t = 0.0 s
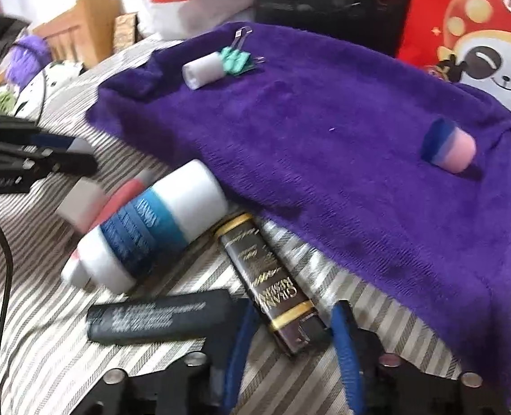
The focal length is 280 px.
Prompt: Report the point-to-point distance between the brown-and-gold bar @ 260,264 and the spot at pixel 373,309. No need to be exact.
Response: Roughly 6 cm

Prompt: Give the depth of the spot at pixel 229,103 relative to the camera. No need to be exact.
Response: Roughly 23 cm

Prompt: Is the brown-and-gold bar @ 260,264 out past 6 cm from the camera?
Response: Yes

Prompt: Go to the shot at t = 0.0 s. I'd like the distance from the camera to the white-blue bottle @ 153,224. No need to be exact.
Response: Roughly 12 cm

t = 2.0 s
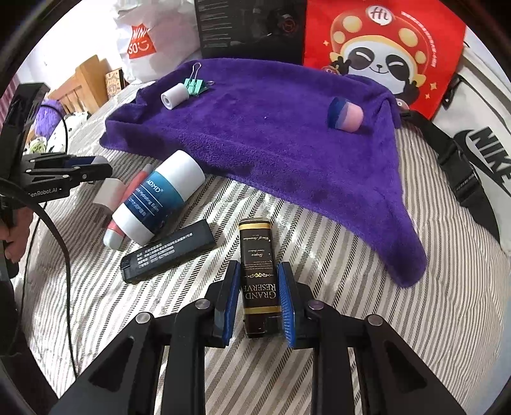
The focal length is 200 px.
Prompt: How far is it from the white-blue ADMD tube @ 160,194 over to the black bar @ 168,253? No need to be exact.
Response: Roughly 4 cm

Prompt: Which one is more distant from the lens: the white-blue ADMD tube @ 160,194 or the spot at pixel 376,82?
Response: The spot at pixel 376,82

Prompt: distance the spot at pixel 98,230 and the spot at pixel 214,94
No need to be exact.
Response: Roughly 23 cm

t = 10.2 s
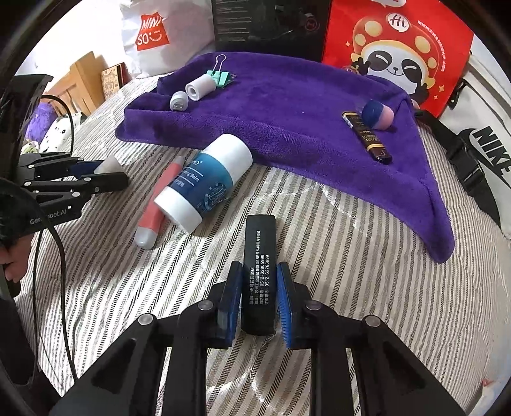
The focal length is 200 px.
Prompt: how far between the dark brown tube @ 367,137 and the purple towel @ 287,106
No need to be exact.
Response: Roughly 10 cm

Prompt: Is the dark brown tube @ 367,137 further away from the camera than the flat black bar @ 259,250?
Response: Yes

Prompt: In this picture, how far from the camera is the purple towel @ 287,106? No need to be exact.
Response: Roughly 21 cm

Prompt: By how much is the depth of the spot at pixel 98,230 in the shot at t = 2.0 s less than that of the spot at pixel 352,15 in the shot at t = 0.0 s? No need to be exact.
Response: 10 cm

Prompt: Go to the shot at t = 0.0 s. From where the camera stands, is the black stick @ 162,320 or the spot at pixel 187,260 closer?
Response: The black stick @ 162,320

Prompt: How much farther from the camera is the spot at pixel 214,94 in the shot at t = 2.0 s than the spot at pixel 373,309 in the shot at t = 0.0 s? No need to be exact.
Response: 12 cm

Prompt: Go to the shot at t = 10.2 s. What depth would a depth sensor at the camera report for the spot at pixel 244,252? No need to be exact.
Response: Roughly 12 cm

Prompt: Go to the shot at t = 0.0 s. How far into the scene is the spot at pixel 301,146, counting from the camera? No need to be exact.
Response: Roughly 19 cm

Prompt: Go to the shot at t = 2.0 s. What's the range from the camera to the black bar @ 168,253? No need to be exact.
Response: Roughly 13 cm

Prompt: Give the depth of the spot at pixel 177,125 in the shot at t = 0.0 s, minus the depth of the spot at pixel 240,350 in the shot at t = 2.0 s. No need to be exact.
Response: 5 cm

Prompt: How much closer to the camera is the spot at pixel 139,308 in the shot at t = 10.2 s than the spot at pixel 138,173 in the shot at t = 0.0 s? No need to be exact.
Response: 8 cm

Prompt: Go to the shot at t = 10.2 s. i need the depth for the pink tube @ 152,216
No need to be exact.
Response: Roughly 13 cm

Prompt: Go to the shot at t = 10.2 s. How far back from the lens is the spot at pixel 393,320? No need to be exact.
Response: Roughly 11 cm

